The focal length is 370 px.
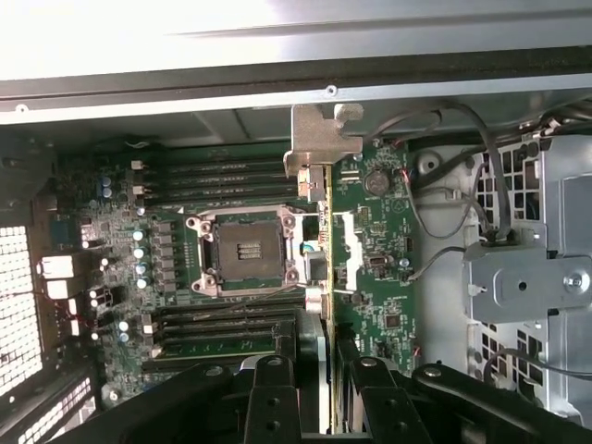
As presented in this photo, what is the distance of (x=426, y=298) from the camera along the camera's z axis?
33.5cm

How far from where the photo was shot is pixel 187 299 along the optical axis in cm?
31.7

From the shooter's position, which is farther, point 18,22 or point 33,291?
point 18,22

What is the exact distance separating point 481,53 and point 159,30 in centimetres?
27.4

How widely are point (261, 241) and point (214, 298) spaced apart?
64 millimetres

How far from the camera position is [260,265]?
31.4cm

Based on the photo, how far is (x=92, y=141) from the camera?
0.898 ft

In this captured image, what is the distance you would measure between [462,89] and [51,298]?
32.1 cm

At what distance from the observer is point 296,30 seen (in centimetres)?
32.0

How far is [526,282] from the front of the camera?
0.791 feet

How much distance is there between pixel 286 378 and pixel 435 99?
181 millimetres

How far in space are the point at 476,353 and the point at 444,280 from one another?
0.078 metres

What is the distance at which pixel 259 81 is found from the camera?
0.163m

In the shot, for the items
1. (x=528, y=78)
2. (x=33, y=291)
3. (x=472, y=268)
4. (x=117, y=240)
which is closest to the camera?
(x=528, y=78)

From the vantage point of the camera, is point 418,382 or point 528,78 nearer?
point 418,382

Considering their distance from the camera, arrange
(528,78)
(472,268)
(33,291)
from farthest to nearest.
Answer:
(33,291) > (472,268) > (528,78)

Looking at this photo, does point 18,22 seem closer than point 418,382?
No

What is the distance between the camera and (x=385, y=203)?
1.037 feet

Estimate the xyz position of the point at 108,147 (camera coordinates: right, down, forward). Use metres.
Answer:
(-0.150, -0.064, 0.291)

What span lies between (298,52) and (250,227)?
161mm

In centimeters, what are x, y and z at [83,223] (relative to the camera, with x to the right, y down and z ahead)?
(-18.2, -0.3, 31.1)

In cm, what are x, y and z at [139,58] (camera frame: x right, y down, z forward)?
(-13.8, -14.9, 32.0)

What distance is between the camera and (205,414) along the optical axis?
3.70 inches
